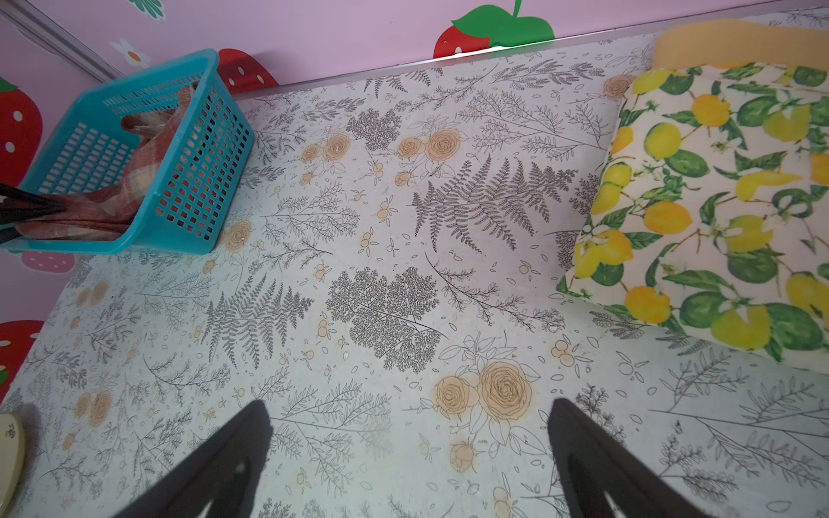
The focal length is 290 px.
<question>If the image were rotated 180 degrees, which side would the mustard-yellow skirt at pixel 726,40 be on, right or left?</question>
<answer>left</answer>
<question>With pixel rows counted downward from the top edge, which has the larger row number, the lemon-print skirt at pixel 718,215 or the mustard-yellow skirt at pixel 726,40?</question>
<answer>the lemon-print skirt</answer>
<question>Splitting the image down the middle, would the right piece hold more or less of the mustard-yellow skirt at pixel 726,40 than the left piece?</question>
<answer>more</answer>
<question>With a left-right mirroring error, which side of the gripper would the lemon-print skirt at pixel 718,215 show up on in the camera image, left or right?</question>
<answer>left</answer>
